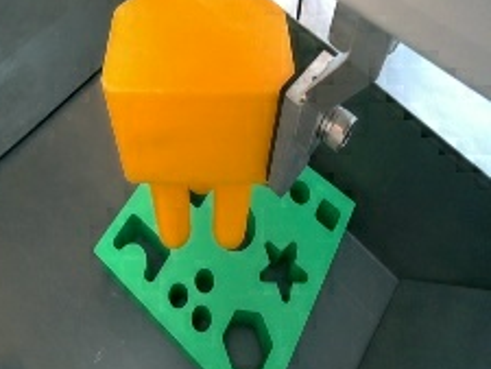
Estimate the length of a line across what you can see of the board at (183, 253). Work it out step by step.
True size ≈ 24.0 cm
Opposite edges: (113, 223), (311, 309)
Size in the image = √((311 - 113)² + (309 - 223)²) = 216 px
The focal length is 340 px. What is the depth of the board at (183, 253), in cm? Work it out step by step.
Distance = focal length × true size / size in the image = 340 × 24.0 / 216 = 37.8 cm
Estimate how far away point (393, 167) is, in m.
0.387
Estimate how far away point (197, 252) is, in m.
0.398
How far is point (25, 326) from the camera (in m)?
0.408
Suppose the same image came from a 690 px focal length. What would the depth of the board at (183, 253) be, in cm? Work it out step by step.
Distance = focal length × true size / size in the image = 690 × 24.0 / 216 = 76.7 cm
